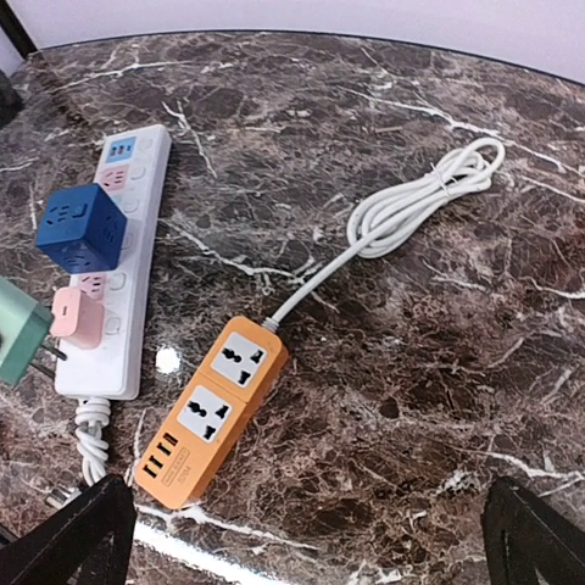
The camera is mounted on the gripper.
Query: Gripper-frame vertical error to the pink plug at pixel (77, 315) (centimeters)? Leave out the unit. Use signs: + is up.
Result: -5.6
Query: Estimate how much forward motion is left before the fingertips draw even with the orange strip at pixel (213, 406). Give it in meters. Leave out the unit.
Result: 0.172
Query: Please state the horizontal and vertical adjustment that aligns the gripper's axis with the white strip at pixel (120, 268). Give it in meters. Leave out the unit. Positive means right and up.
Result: (-0.175, -0.046)
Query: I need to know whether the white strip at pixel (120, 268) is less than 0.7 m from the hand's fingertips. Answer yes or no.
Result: yes
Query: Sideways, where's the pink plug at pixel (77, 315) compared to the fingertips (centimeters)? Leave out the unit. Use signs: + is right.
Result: -18.5
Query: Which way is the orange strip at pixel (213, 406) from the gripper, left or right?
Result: left
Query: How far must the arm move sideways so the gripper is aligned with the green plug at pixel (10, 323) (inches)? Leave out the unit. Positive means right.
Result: -5.6
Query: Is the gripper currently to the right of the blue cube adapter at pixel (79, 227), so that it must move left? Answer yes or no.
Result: yes
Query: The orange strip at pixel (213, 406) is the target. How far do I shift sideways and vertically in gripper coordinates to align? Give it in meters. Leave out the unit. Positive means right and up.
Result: (-0.072, -0.119)
